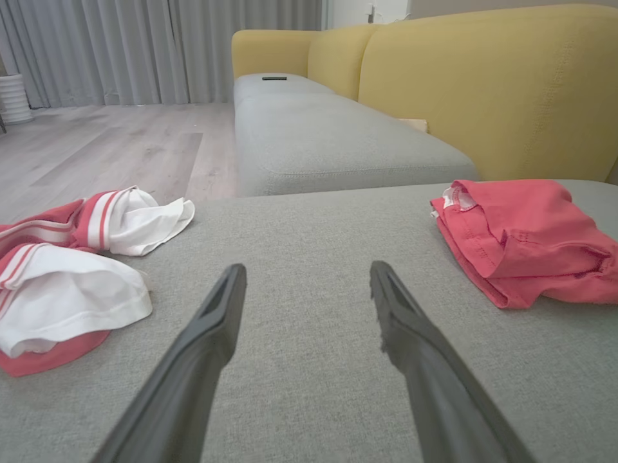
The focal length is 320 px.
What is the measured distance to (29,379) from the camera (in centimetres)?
19.9

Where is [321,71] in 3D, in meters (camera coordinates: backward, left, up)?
(-2.258, -0.088, 1.135)

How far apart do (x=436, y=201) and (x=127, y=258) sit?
336 millimetres

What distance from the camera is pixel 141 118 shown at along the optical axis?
9.112 ft

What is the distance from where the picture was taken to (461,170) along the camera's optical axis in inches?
30.62

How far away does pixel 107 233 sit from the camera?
0.30 meters

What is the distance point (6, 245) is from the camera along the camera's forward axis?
0.809 ft

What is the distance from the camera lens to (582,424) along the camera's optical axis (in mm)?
188

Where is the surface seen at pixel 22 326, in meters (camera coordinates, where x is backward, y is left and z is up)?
(-0.195, 0.189, -0.062)

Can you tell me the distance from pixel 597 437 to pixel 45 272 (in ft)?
1.28

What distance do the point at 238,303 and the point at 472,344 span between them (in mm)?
210

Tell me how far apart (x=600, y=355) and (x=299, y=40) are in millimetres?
2938

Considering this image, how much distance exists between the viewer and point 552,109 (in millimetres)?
671

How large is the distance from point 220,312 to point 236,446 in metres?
0.14

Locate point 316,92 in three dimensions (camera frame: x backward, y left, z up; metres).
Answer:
(-1.609, -0.037, 0.702)

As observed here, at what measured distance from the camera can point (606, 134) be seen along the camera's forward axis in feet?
2.33

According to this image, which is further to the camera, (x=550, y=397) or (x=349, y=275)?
(x=349, y=275)

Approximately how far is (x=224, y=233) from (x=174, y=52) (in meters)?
3.67

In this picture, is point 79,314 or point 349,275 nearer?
point 79,314

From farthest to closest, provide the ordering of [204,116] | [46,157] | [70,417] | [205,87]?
[205,87], [204,116], [46,157], [70,417]

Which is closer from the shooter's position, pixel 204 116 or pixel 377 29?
pixel 377 29

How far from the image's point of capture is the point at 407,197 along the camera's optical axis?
460 mm

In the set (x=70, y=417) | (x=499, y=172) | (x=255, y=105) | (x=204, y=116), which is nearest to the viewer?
(x=70, y=417)
